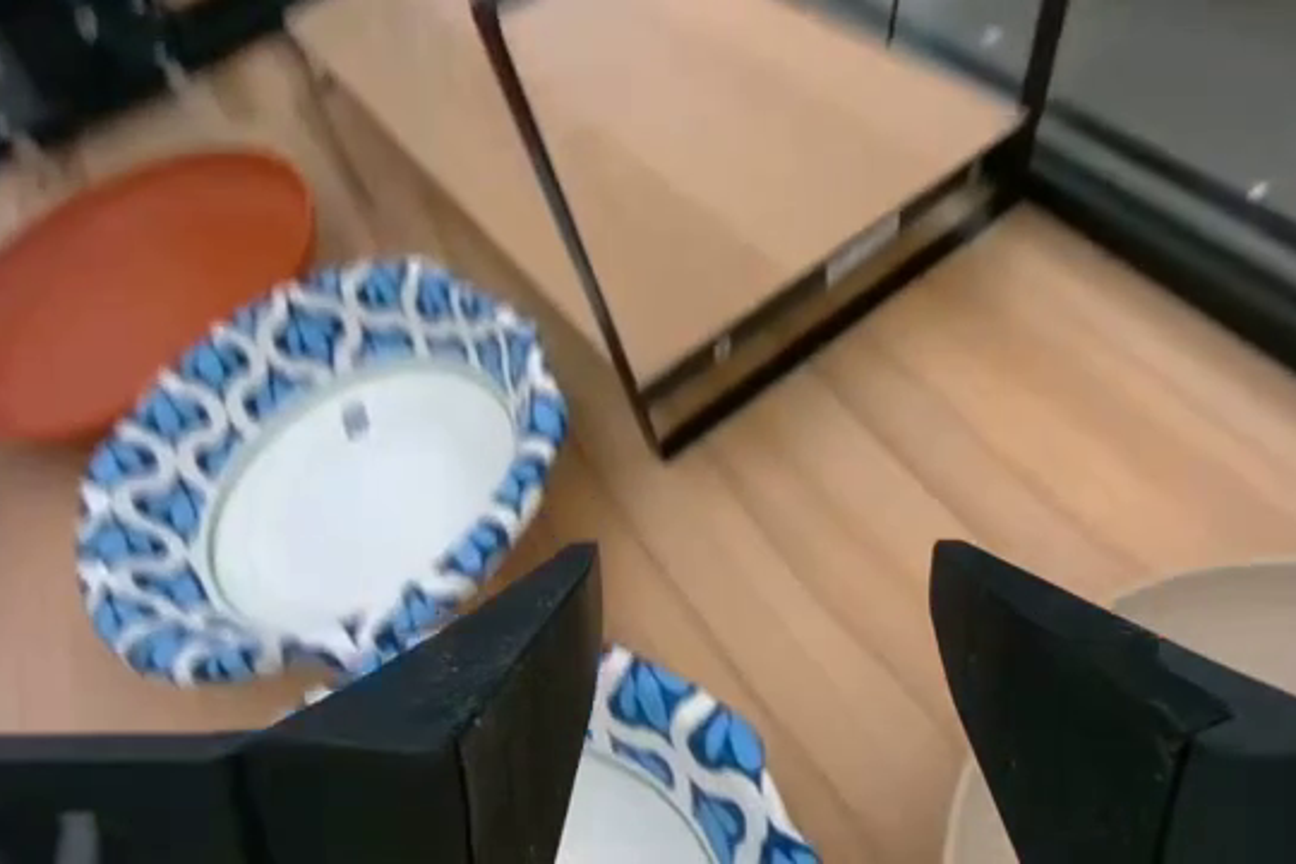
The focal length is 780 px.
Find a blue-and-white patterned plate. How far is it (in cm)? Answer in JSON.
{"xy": [310, 493], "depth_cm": 32.1}
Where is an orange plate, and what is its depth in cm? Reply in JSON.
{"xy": [109, 286], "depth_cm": 41.4}
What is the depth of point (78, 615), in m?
0.311
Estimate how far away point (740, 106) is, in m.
0.349
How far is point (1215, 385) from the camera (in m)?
0.288
